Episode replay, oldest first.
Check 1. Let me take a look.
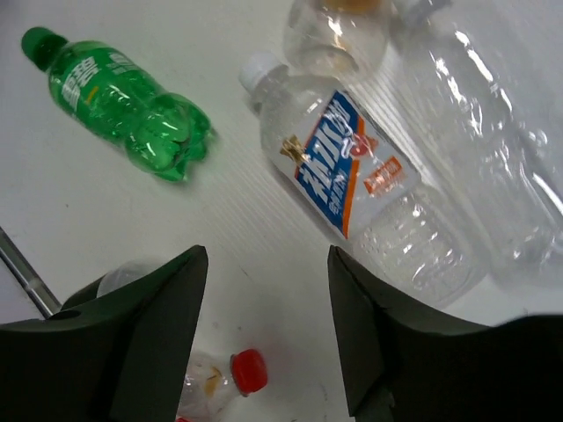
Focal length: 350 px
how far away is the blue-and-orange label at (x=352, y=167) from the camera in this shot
Somewhere near 19.7 centimeters.
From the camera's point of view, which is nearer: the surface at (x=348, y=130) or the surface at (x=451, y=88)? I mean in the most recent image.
It looks like the surface at (x=348, y=130) is nearer.
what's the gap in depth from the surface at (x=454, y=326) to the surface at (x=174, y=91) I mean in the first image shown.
The surface at (x=174, y=91) is farther by 21.5 centimeters.
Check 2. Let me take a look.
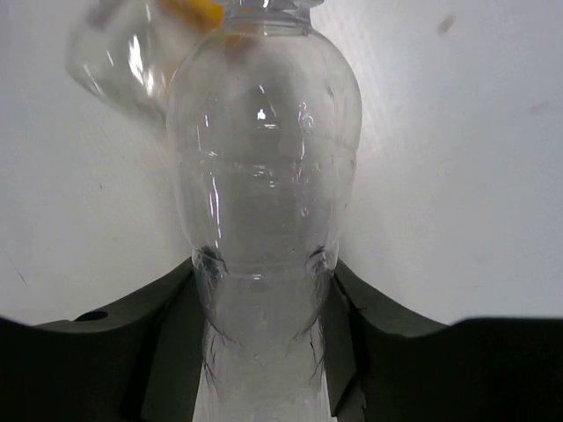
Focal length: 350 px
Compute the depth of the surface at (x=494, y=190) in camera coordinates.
20.7 centimeters from the camera.
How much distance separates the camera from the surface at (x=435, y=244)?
Approximately 21.9 centimeters.
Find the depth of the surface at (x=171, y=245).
The surface at (x=171, y=245) sits about 23.0 centimeters away.
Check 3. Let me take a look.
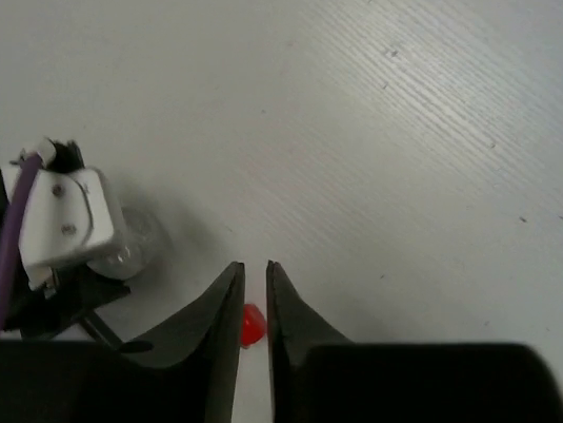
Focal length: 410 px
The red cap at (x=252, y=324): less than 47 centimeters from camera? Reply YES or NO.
YES
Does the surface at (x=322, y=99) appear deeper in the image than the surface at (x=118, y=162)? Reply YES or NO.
NO
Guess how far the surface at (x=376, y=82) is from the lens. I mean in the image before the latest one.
Roughly 19.3 centimeters from the viewpoint.
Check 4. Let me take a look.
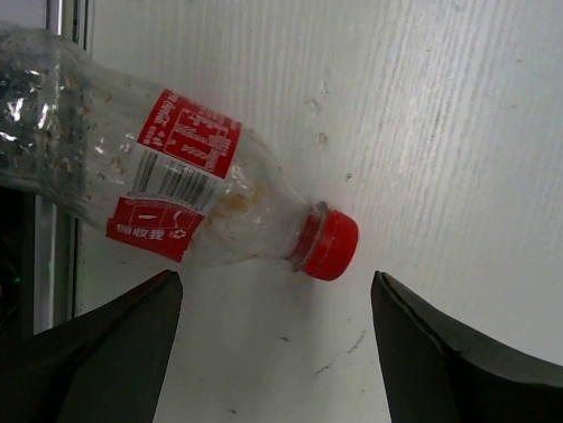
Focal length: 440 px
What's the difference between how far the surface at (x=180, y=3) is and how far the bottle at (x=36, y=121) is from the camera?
4.3 centimeters more distance.
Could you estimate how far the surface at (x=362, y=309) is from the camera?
Estimated at 21.5 centimeters.
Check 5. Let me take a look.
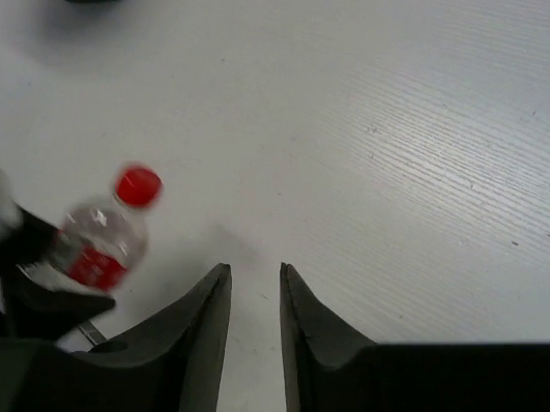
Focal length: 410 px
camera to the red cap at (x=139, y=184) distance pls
Looks like 20.5 centimeters.
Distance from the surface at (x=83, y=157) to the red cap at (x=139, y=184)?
About 37.2 centimeters.
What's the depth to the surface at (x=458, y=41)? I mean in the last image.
The depth is 33.0 centimeters.
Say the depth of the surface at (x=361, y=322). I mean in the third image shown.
30.7 centimeters or so.
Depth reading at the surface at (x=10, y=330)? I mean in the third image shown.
That's 26.5 centimeters.
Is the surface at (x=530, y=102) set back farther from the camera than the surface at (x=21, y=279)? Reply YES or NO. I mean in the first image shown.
NO
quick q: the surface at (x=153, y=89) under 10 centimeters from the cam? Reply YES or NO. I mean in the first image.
NO
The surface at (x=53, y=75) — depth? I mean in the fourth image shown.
I'd say 14.9 centimeters.
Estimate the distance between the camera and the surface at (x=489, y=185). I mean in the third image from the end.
Depth: 27.4 centimeters.
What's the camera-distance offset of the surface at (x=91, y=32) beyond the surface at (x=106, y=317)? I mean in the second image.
The surface at (x=91, y=32) sits 12.1 centimeters further back.
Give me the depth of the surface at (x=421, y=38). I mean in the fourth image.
18.8 centimeters from the camera.
